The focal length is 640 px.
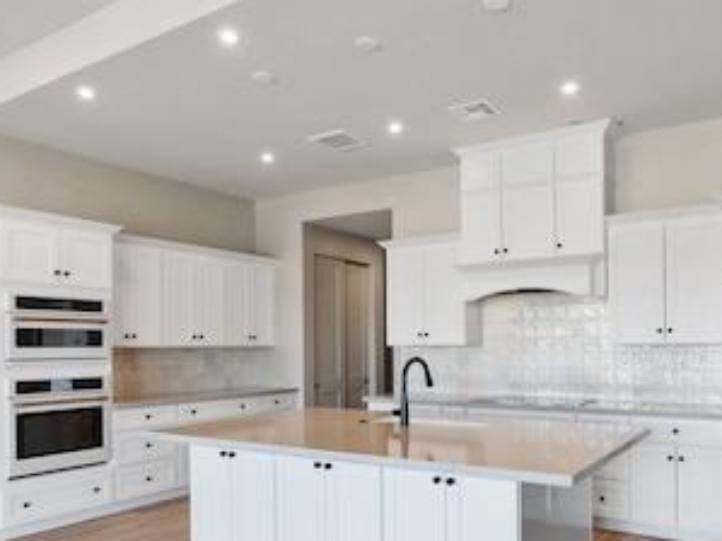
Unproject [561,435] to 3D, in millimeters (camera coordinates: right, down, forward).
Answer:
(966, 793, 2931)

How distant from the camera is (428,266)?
5.51 m

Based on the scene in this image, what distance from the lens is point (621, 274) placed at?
4.48 meters

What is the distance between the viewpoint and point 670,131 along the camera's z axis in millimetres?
4704

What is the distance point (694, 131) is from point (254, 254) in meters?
4.30

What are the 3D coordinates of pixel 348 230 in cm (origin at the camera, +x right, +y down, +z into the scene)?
(-10, -42, 745)

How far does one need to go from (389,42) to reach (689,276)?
2.51 metres

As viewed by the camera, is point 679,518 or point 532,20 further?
point 679,518

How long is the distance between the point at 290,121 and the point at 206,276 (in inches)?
77.7

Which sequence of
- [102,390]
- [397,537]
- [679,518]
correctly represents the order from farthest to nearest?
[102,390], [679,518], [397,537]

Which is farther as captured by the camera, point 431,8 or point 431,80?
point 431,80

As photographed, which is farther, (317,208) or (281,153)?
(317,208)

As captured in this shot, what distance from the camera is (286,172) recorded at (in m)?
6.14

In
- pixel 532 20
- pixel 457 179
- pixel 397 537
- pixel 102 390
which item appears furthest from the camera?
pixel 457 179

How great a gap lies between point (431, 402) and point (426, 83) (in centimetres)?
247

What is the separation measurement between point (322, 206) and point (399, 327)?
5.71 ft

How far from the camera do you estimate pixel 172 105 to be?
452 cm

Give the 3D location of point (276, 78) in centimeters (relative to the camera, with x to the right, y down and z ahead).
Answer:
(-48, -113, 405)

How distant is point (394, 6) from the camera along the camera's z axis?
10.4 feet

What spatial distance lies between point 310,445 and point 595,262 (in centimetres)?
276

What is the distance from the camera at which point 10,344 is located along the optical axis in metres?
4.40

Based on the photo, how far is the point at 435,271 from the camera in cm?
546

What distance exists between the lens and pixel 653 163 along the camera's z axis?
15.6ft
